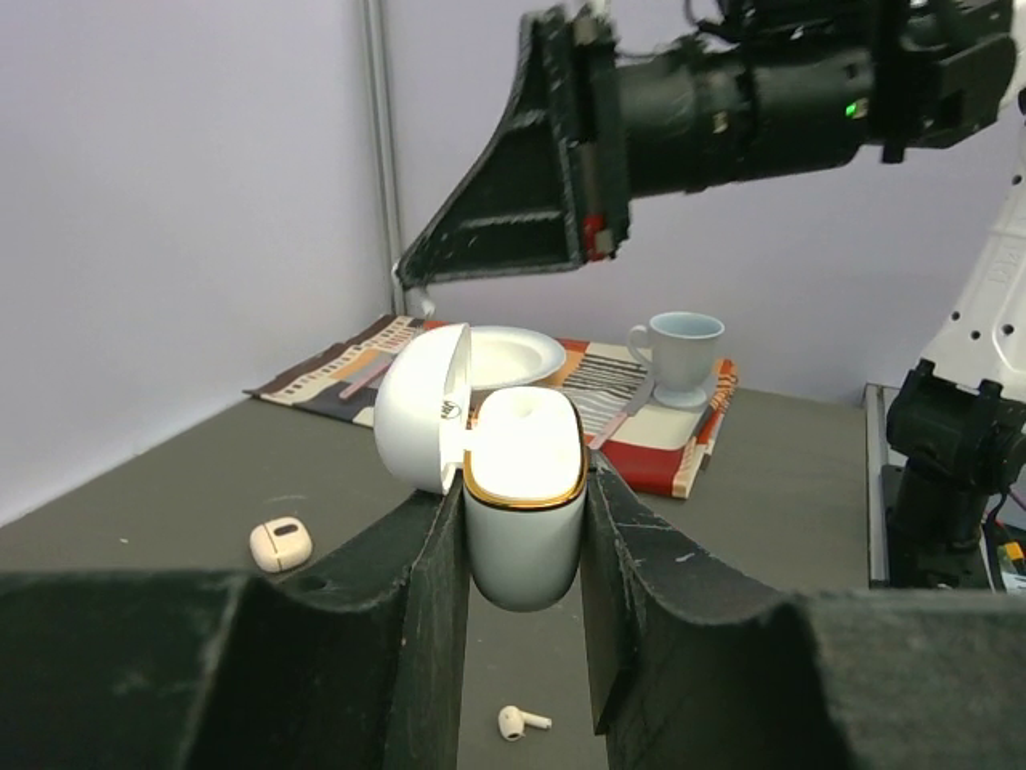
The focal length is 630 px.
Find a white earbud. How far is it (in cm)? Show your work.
Position in the image: (515, 721)
Endpoints: (499, 723), (550, 723)
Span in the image = 550 - 499 = 51 px
True span: about 3.2 cm
Distance from the camera = focal length * true span / span in the image = 630 * 3.2 / 51 = 39.5 cm
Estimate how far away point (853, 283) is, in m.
0.766
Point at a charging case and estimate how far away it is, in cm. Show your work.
Position in the image: (521, 449)
Endpoints: (408, 342), (576, 563)
Span in the image = sqrt((576 - 408)^2 + (563 - 342)^2) = 278 px
True span: about 5.2 cm
Distance from the camera = focal length * true span / span in the image = 630 * 5.2 / 278 = 11.8 cm
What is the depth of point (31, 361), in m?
0.585
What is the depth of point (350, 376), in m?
0.841
